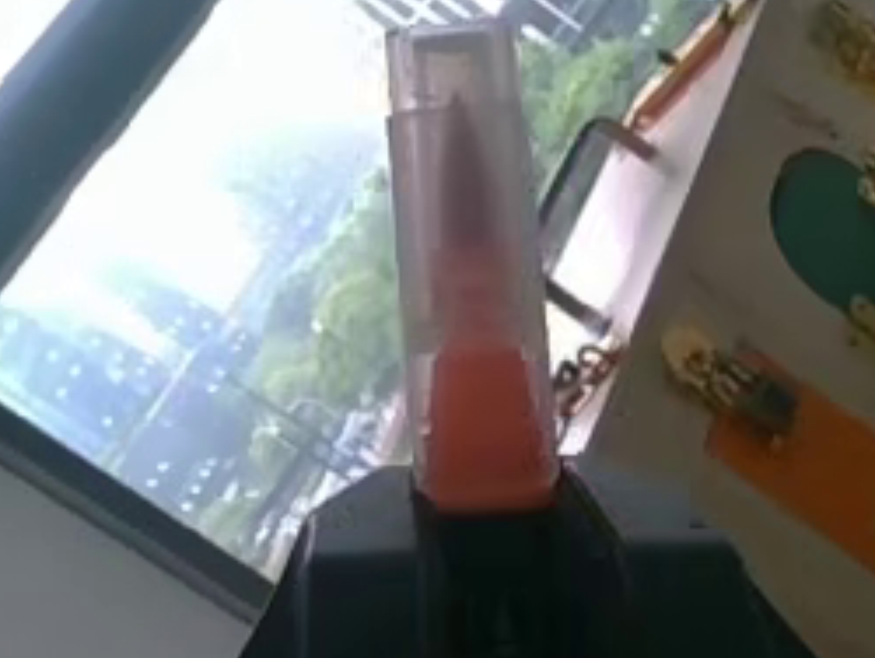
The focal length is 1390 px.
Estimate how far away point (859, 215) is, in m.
0.44
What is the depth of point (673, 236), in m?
0.41
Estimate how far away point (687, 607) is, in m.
0.07
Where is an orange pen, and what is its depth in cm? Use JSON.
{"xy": [467, 229], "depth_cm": 9.5}
